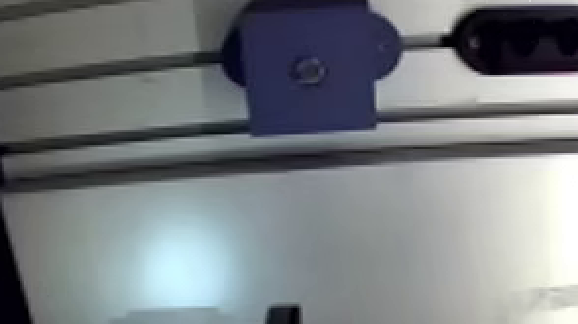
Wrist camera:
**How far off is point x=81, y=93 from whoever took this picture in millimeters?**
519 mm

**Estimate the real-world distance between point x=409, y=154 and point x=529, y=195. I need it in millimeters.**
91 mm

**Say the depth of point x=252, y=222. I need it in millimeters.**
532 mm

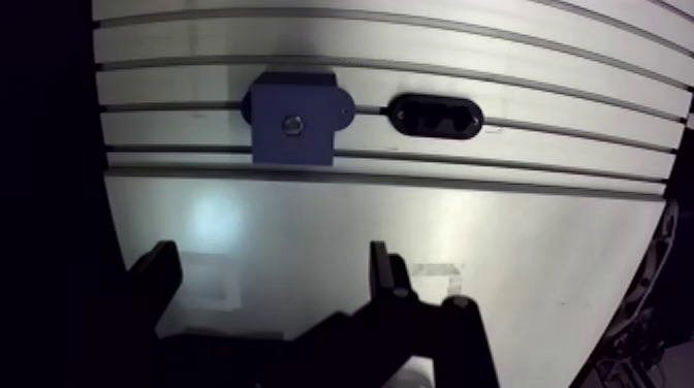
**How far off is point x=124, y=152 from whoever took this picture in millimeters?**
420 mm

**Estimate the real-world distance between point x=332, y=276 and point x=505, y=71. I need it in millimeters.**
322 mm

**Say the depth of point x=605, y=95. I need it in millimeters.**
402 mm

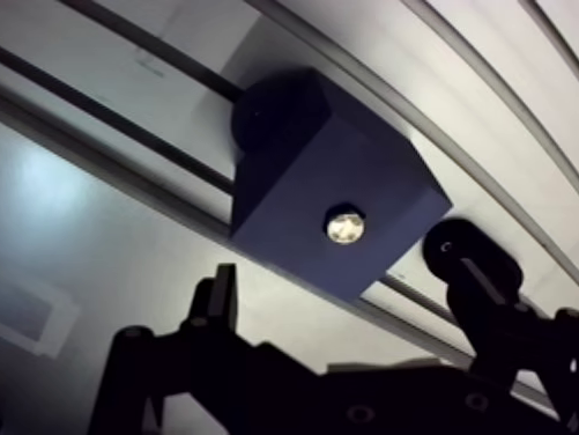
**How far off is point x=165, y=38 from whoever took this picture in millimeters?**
210 mm

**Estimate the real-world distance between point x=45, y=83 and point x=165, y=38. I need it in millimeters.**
79 mm

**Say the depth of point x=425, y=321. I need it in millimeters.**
344 mm

